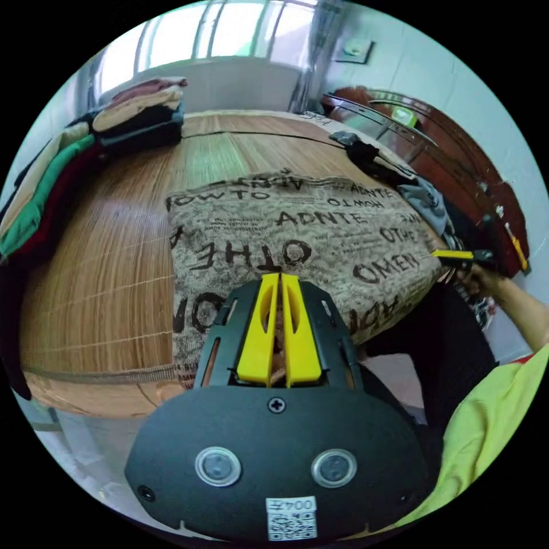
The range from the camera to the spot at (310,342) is 2.9 inches.
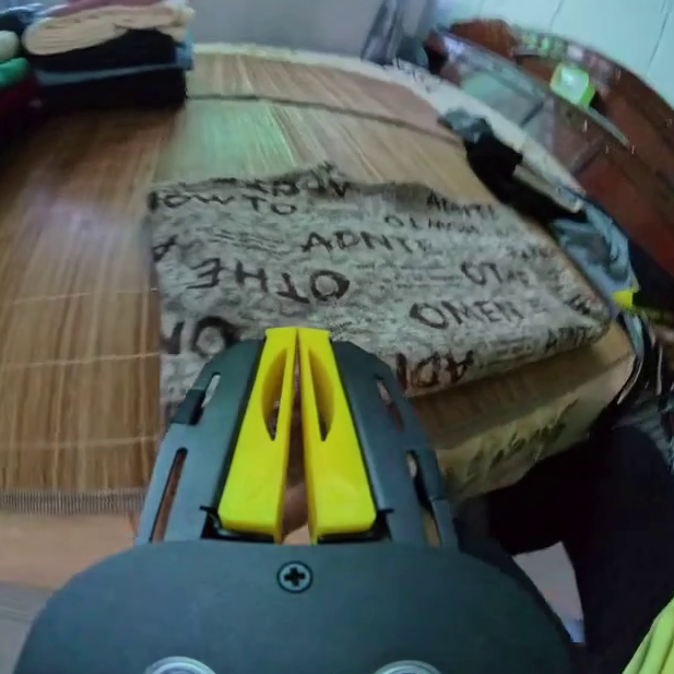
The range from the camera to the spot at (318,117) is 24.1 inches.
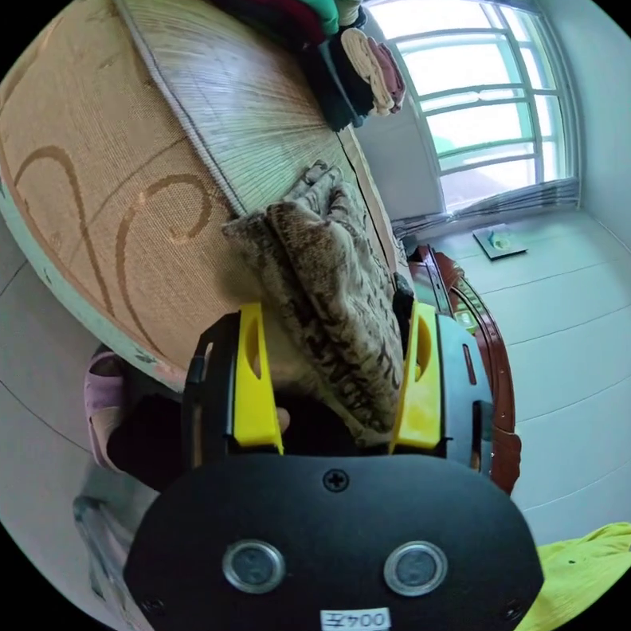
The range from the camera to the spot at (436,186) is 81.5 inches.
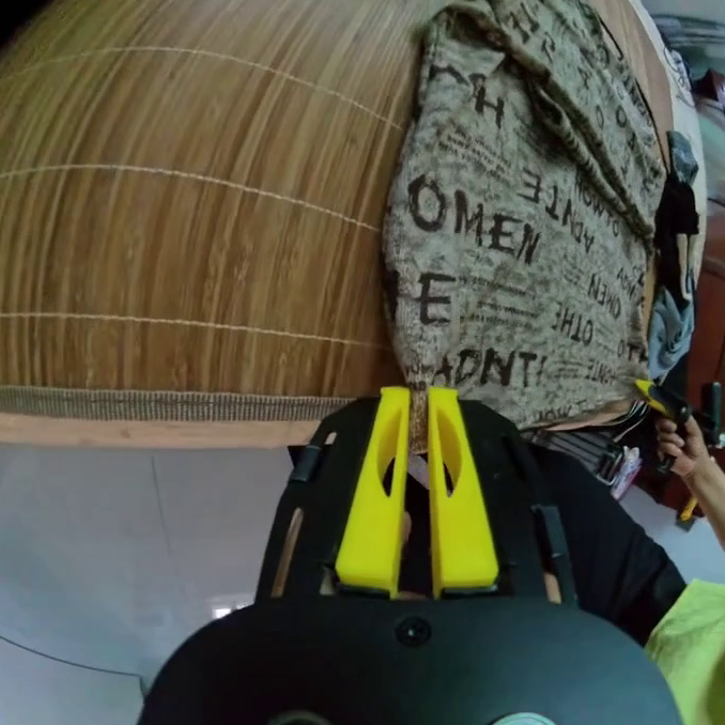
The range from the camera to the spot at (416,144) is 5.6 inches.
